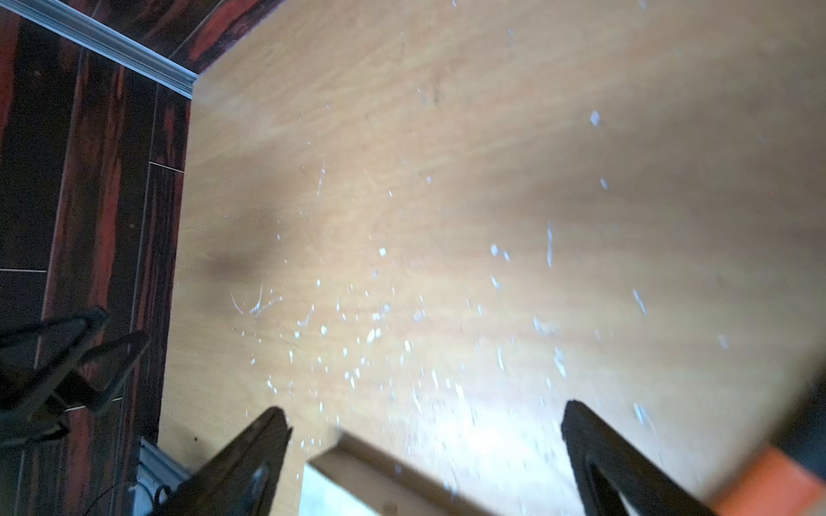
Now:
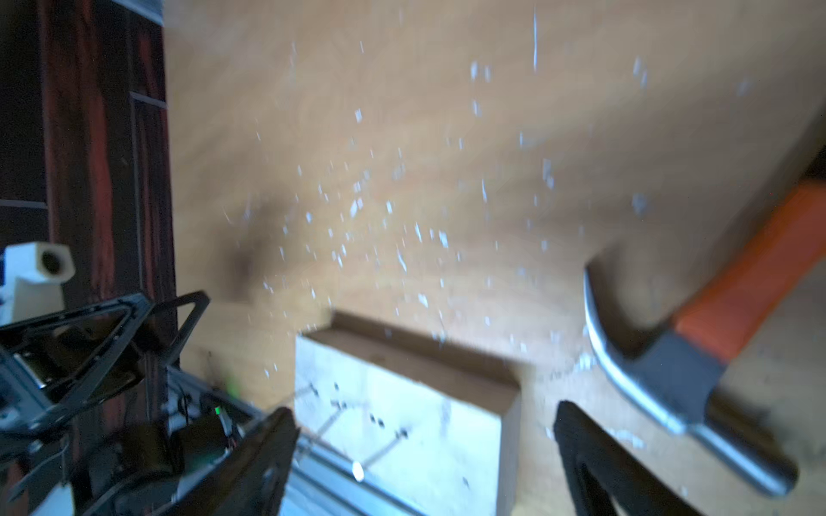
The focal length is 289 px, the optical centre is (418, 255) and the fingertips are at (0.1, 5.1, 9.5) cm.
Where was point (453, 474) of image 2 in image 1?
out of view
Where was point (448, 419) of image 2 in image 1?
out of view
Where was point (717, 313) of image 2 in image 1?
out of view
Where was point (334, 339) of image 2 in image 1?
[344, 472]
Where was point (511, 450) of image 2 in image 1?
out of view
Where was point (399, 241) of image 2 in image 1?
[415, 380]
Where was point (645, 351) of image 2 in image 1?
out of view
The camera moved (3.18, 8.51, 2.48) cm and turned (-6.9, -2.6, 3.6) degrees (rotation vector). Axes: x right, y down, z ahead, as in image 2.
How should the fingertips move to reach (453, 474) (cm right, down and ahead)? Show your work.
Match in image 1: out of view, so can't triangulate
Depth ≈ 18.0 cm
Right of the camera ≈ 2.2 cm
Down from the camera ≈ 12.7 cm
From the fingertips = (right, down, depth) - fingertips = (2.2, 12.7, 18.0) - (0.1, 5.1, 9.5) = (2.1, 7.6, 8.5) cm
Between the fingers? no
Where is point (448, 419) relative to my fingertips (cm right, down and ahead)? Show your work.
Match in image 1: out of view, so can't triangulate
Depth ≈ 18.1 cm
Right of the camera ≈ 1.9 cm
Down from the camera ≈ 9.6 cm
From the fingertips = (right, down, depth) - fingertips = (1.9, 9.6, 18.1) - (0.1, 5.1, 9.5) = (1.8, 4.5, 8.6) cm
Between the fingers? no
